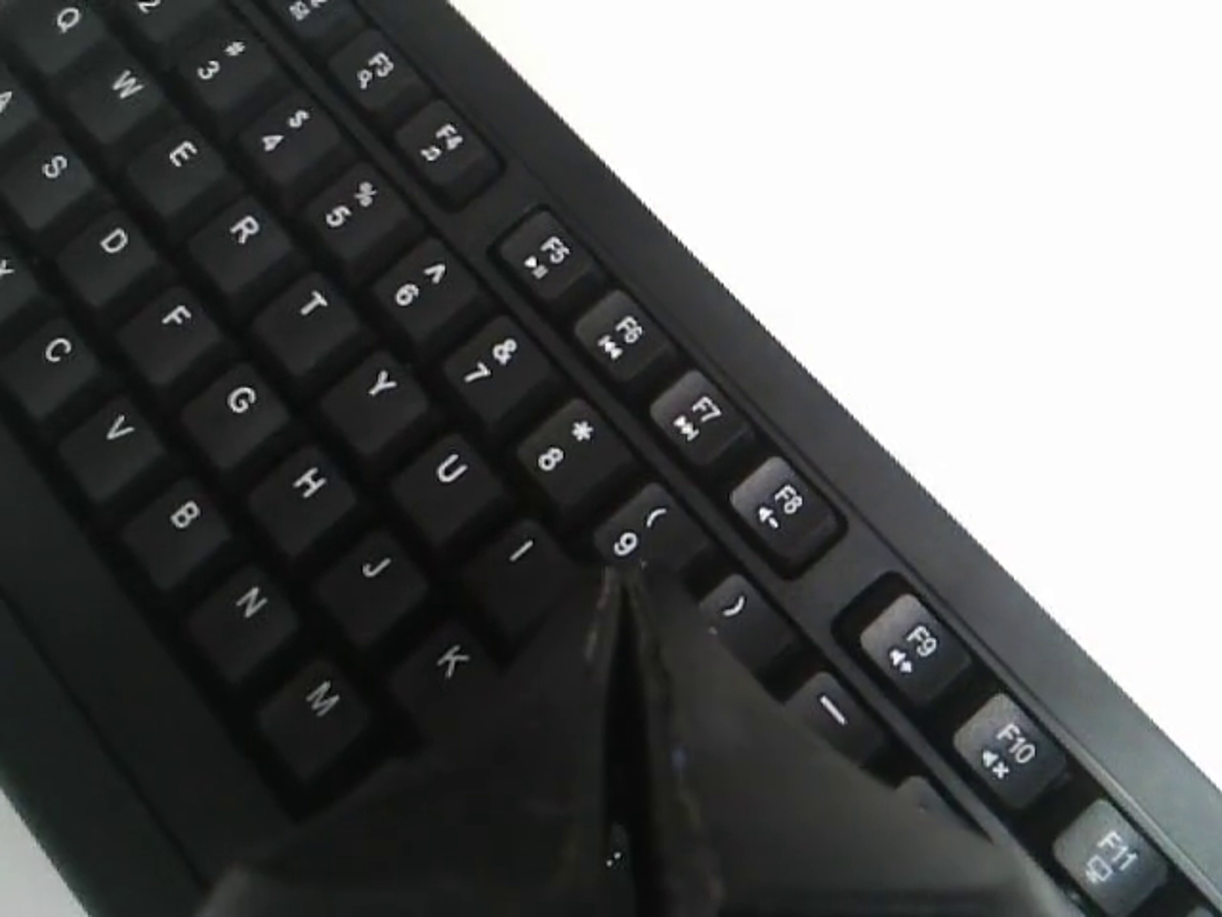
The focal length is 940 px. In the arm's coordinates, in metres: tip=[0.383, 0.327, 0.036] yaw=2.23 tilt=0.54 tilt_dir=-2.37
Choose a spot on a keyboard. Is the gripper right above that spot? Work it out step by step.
Keyboard: pixel (289, 342)
Going straight down, the gripper lands at: (626, 667)
Error right in the image: about -0.058 m
Error up in the image: about 0.053 m
Image right, in the arm's axes = (cos(yaw), sin(yaw)) = (cos(2.23), sin(2.23)) = (-0.612, 0.790)
Image up, in the arm's axes = (-sin(yaw), cos(yaw)) = (-0.790, -0.612)
Move = error right * image right + error up * image up = -0.058 * (-0.612, 0.790) + 0.053 * (-0.790, -0.612) = (-0.006, -0.078) m
Target = tip + move = (0.383, 0.327) + (-0.006, -0.078) = (0.377, 0.249) m
Distance to move = sqrt((-0.006)^2 + (-0.078)^2) = 0.078 m
Lined up (within 0.02 m)? 0.078 >= 0.02, so no
